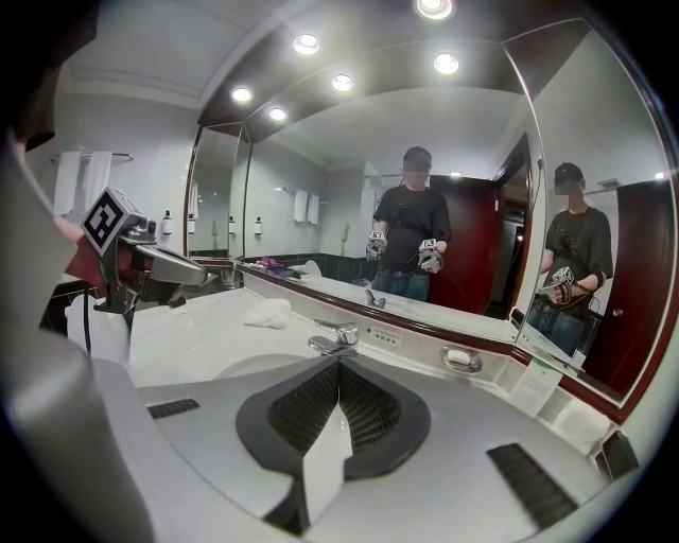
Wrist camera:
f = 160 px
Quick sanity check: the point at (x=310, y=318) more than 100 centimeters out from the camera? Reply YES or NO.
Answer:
NO
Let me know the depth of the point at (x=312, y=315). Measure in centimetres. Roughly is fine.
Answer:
It's roughly 61 centimeters from the lens.
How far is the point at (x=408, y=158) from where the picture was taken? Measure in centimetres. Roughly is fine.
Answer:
Depth: 85 centimeters.
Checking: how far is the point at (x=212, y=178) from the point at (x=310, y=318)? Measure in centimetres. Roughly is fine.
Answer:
It comes to 148 centimeters.
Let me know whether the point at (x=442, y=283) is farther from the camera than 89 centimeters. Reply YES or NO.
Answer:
YES
